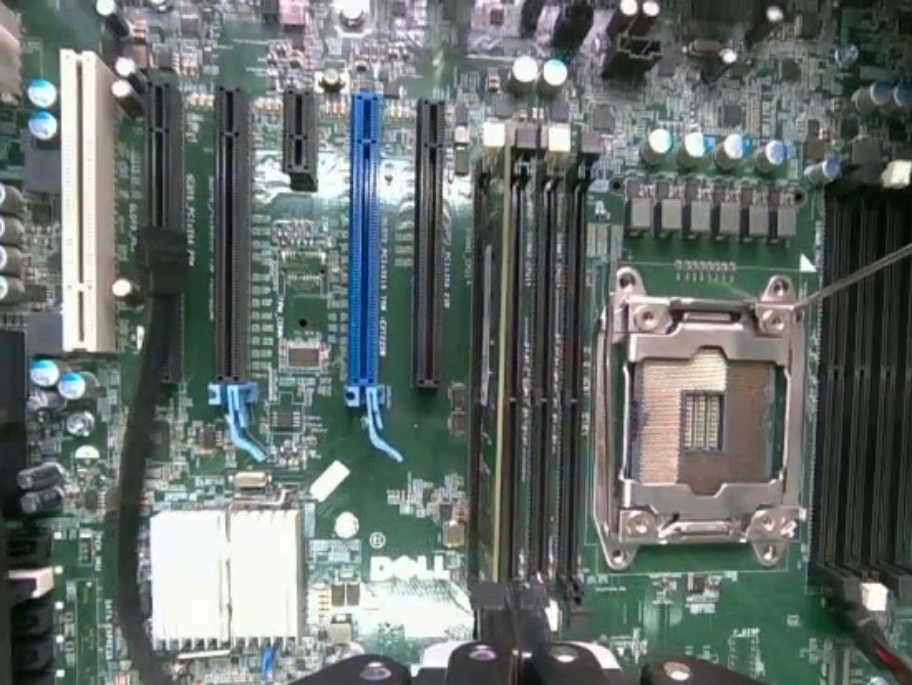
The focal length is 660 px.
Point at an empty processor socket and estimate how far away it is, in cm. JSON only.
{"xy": [700, 407], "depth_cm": 22.8}
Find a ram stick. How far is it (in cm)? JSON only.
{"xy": [488, 365], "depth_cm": 21.9}
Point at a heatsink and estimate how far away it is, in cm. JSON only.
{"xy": [226, 571], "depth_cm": 20.6}
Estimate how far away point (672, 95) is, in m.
0.23
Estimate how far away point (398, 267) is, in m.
0.22
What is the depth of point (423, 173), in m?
0.21
